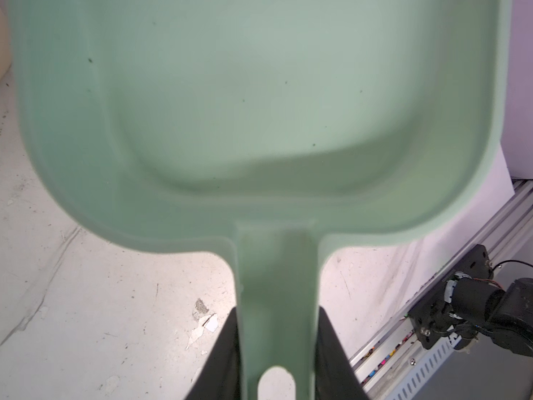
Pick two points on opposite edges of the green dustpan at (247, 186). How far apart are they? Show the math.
True span ~ 12.4 cm
Opposite edges: (45, 186), (479, 186)
Span in the image = 479 - 45 = 434 px
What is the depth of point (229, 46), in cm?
8.7
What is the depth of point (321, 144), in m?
0.096
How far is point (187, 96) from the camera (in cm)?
9.1
